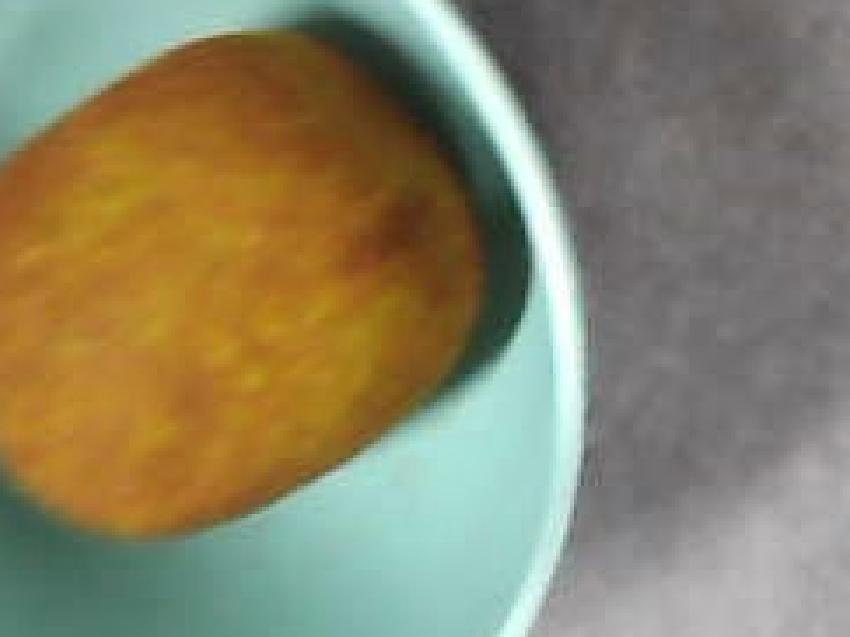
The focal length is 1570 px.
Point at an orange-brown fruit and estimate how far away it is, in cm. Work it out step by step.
Pixel: (218, 278)
Edge pixels: (89, 103), (321, 469)
Apparent span = √((321 − 89)² + (469 − 103)²) = 433 px
True span ≈ 5.2 cm
Depth = focal length × true span / apparent span = 1570 × 5.2 / 433 = 18.9 cm
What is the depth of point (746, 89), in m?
0.208
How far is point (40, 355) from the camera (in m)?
0.192
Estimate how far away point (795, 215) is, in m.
0.210
